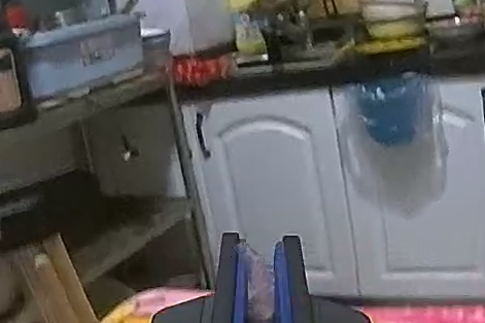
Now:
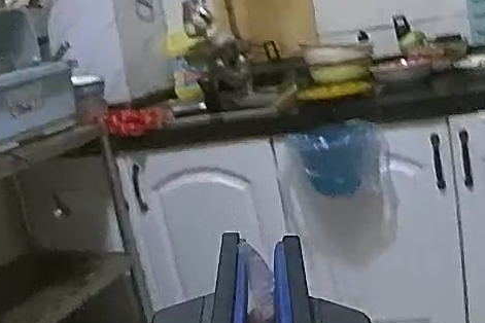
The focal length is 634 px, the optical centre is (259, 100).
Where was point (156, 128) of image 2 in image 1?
[220, 77]
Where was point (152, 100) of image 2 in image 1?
[216, 51]
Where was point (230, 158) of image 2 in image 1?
[290, 108]
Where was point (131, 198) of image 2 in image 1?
[194, 145]
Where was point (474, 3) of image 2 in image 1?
out of view
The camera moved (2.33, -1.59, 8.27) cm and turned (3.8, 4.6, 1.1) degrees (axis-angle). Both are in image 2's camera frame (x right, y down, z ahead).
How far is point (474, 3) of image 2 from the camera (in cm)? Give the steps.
In image 1: out of view, so can't triangulate
Depth ≈ 178.0 cm
